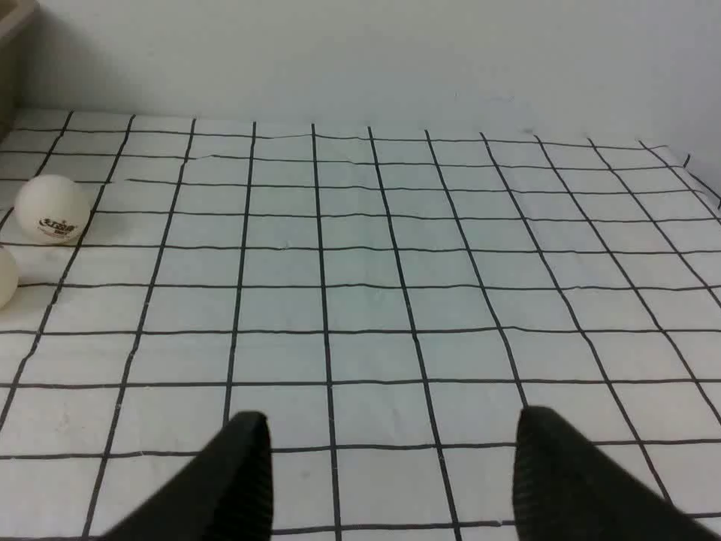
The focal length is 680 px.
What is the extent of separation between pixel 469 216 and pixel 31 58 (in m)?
0.37

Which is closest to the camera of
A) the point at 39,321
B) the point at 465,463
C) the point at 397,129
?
the point at 465,463

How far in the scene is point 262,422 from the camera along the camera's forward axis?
4.37 inches

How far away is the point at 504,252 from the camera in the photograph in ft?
1.46

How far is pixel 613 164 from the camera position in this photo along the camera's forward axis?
22.27 inches

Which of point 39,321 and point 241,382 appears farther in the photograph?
point 39,321

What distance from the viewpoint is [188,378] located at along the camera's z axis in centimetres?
33.2

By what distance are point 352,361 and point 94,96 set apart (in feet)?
1.19

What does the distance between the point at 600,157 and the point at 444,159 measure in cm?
13.5

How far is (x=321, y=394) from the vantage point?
0.33 m

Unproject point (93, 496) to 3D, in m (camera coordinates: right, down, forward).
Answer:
(-0.107, 0.091, 0.276)

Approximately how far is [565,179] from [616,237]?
0.09m

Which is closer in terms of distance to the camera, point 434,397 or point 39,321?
point 434,397

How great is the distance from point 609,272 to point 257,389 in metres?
0.24

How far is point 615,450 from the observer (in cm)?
31.5

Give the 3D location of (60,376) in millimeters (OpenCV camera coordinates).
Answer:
(-143, 51, 327)

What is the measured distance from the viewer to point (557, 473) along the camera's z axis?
94mm

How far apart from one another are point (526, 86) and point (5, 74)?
0.41 meters

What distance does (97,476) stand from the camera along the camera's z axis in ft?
0.93

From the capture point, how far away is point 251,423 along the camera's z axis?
108 mm

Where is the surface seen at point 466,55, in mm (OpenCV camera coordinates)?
(87, -176, 561)

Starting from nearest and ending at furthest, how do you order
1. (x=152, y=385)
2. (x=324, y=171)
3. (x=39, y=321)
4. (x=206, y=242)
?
(x=152, y=385), (x=39, y=321), (x=206, y=242), (x=324, y=171)
